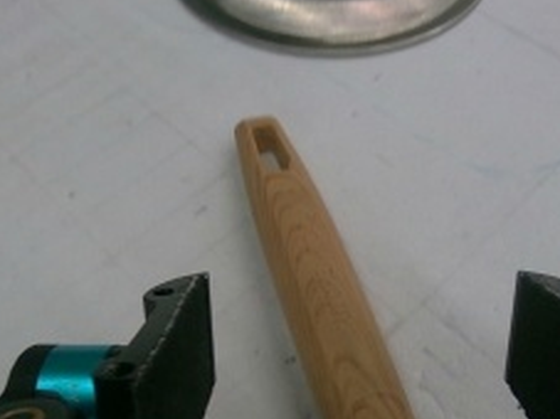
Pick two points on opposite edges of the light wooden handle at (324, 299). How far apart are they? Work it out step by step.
Real size ≈ 2.1 cm
Endpoints: (285, 315), (361, 285)
Size in pixels = √((361 − 285)² + (315 − 285)²) = 82 px
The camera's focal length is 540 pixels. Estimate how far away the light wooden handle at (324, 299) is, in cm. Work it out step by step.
Depth = focal length × real size / size in pixels = 540 × 2.1 / 82 = 13.8 cm
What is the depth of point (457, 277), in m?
0.163
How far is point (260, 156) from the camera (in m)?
0.172
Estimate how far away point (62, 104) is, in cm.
19.9
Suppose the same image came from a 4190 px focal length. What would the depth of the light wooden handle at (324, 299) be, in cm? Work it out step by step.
Depth = focal length × real size / size in pixels = 4190 × 2.1 / 82 = 107.3 cm
